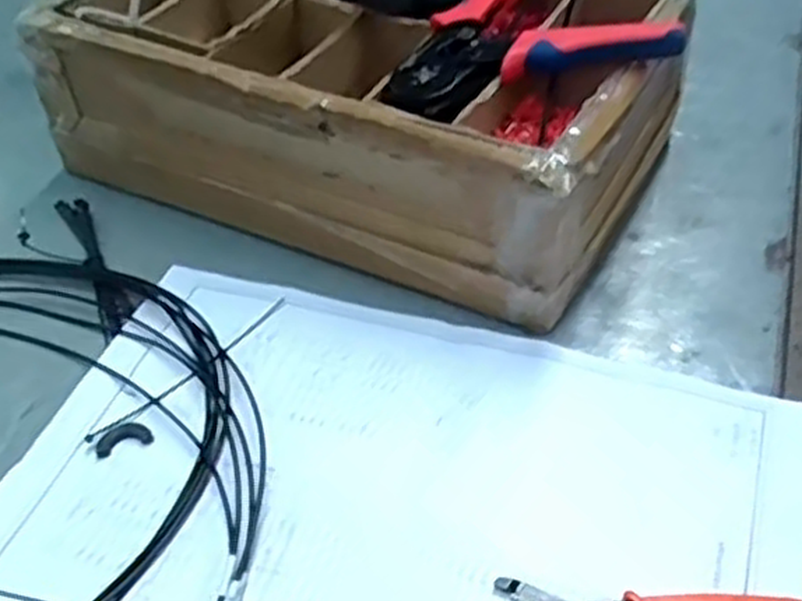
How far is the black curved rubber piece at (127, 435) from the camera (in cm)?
48.9
